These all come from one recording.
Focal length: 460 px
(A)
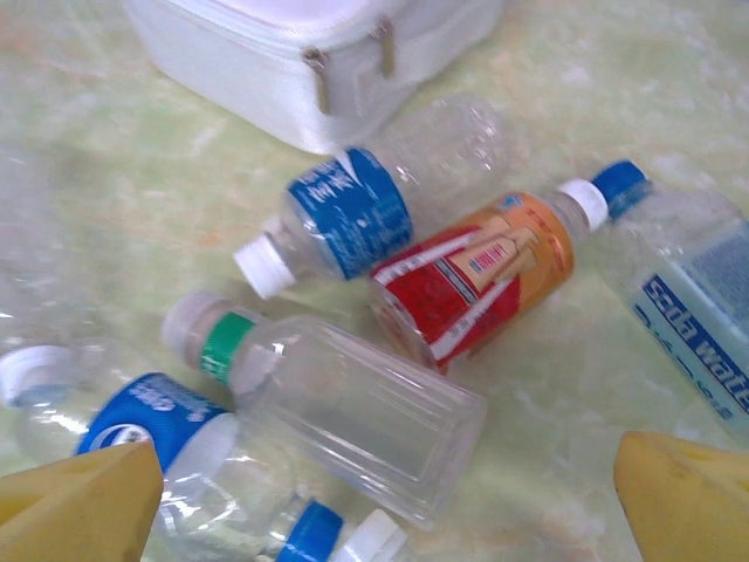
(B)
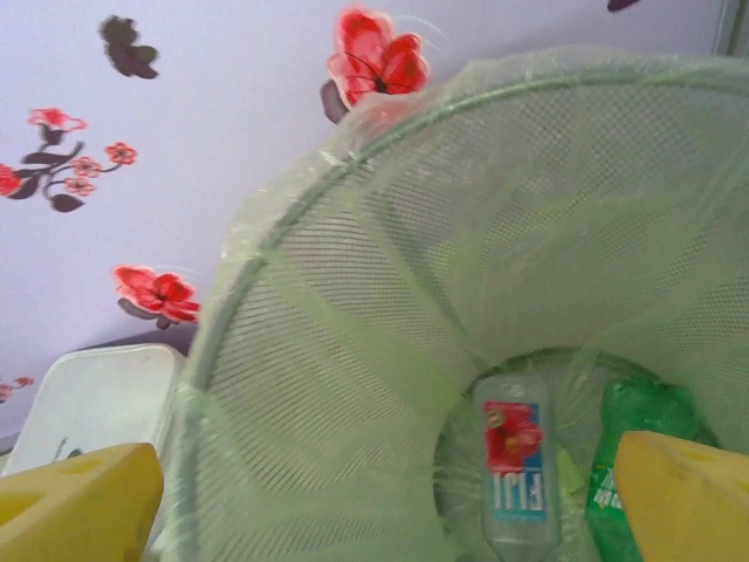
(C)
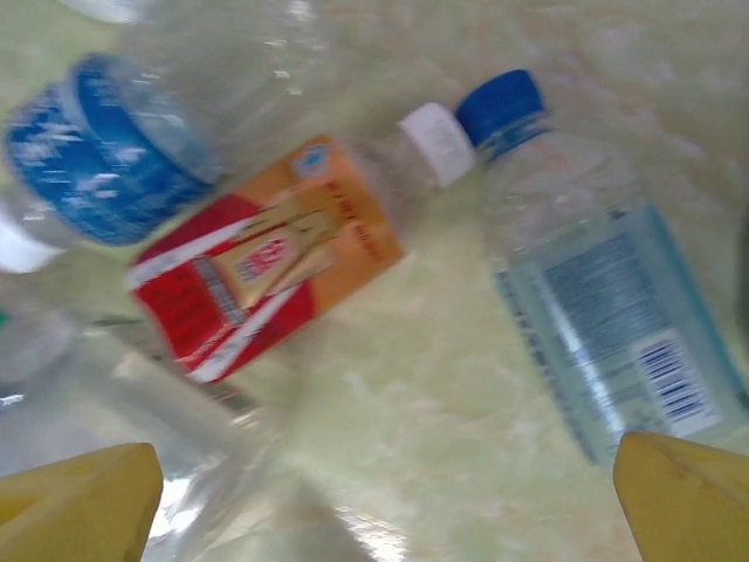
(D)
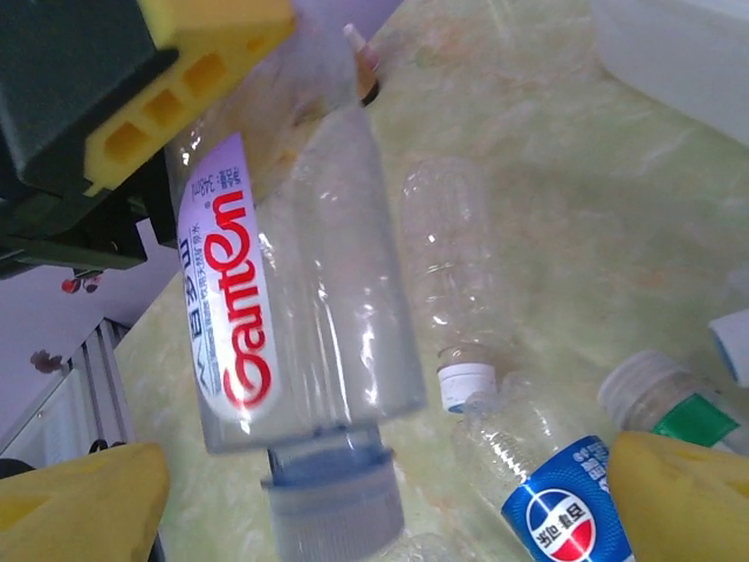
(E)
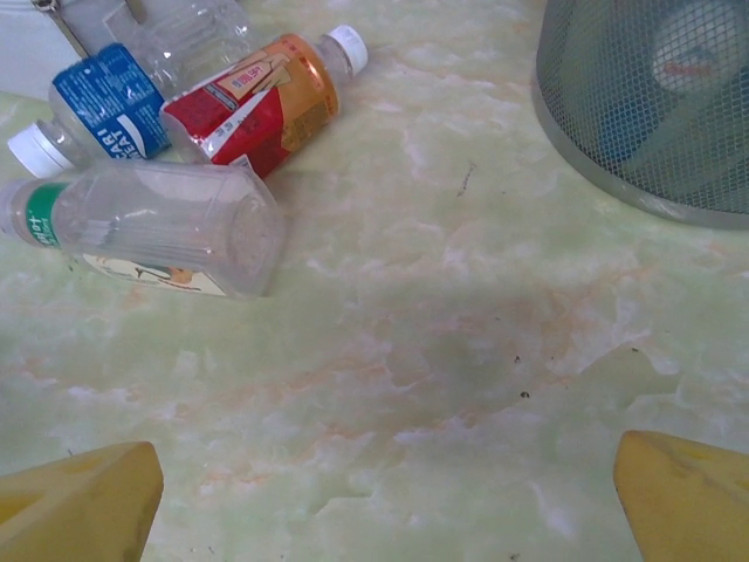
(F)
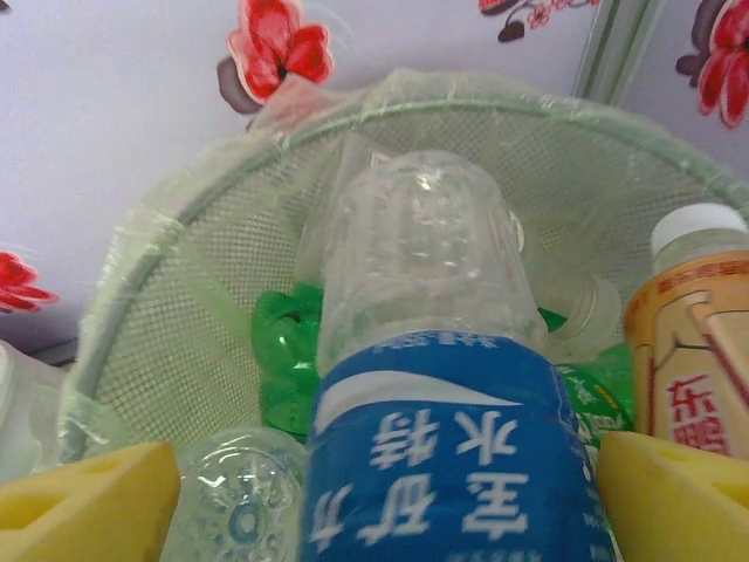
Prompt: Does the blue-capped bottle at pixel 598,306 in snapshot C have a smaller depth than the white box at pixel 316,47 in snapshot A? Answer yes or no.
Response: Yes

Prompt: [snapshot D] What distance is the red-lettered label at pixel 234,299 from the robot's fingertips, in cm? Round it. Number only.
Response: 5

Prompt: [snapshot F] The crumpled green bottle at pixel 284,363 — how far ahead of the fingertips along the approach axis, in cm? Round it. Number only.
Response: 12

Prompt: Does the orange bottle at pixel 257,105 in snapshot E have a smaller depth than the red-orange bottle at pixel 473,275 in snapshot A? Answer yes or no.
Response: No

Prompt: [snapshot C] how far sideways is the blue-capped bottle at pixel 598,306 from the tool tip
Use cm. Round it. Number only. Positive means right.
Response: 7

